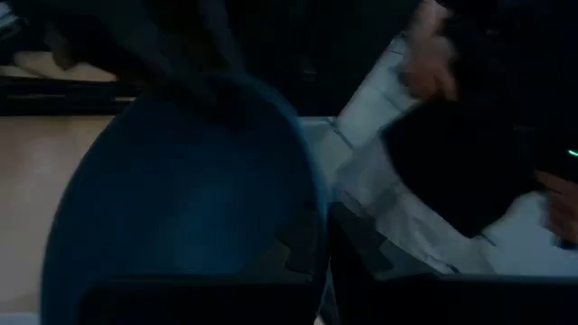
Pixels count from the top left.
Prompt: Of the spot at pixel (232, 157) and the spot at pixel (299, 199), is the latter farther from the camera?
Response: No.

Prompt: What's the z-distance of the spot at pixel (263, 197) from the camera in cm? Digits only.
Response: 14.3

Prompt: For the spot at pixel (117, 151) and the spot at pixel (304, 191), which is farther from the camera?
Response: spot at pixel (117, 151)

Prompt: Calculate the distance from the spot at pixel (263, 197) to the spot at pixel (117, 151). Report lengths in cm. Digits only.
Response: 7.7

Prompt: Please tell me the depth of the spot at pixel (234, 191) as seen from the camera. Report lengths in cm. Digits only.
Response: 15.1

